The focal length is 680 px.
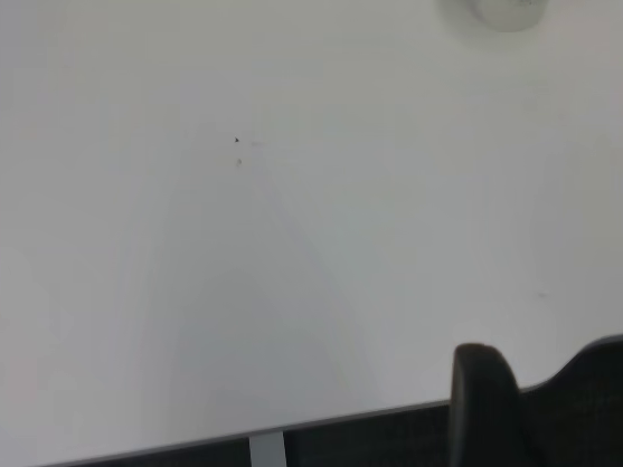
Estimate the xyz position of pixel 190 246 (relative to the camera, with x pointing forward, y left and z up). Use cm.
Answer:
(53.7, 9.4, -1.0)

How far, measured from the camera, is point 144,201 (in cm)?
55.8

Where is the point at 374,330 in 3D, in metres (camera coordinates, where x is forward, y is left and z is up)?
(0.495, -0.045, -0.070)

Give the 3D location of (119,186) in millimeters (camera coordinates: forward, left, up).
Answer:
(567, 157, 39)

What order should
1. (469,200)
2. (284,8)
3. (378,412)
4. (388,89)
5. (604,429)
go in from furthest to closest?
1. (604,429)
2. (284,8)
3. (388,89)
4. (469,200)
5. (378,412)

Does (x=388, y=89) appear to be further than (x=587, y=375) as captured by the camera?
No

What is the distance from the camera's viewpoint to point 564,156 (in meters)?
0.540

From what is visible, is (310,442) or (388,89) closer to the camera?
(388,89)

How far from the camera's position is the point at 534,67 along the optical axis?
1.898 feet

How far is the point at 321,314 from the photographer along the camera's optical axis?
0.504m

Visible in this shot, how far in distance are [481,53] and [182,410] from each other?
15.02 inches

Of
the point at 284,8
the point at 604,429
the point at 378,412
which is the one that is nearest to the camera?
the point at 378,412

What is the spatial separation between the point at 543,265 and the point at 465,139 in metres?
0.122

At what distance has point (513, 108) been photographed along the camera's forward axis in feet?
1.848

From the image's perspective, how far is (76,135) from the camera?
0.592 metres

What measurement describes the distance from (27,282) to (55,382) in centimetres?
8.6

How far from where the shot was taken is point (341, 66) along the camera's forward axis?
1.960ft

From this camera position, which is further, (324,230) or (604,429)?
(604,429)

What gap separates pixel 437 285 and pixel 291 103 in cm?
20.4

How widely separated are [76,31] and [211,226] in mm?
246

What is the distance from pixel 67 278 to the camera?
535 millimetres

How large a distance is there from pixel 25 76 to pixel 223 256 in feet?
0.855

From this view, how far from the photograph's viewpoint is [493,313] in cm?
49.2
